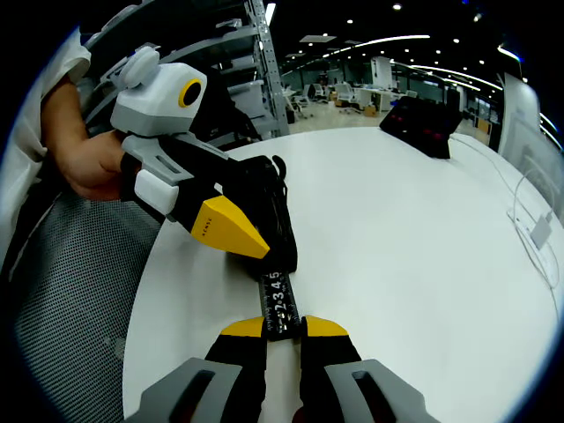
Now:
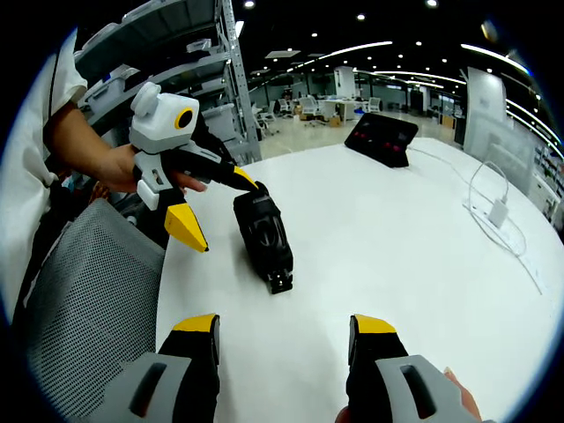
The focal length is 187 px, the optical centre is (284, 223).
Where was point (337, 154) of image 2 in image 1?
[371, 136]
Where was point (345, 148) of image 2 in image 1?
[381, 131]
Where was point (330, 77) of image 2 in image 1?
[366, 67]
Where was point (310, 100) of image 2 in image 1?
[346, 87]
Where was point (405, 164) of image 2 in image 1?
[446, 156]
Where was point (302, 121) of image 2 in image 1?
[337, 107]
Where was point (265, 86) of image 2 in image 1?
[300, 70]
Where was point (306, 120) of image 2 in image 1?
[341, 106]
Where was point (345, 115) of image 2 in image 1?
[381, 105]
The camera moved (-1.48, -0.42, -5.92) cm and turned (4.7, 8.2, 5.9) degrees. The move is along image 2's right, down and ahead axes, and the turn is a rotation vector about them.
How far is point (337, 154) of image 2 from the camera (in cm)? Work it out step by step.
In image 1: (371, 136)
Lens distortion: too large to triangulate
Depth ~ 50.1 cm
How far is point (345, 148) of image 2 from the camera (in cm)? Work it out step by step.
In image 1: (381, 131)
Lens distortion: too large to triangulate
Depth ~ 54.0 cm
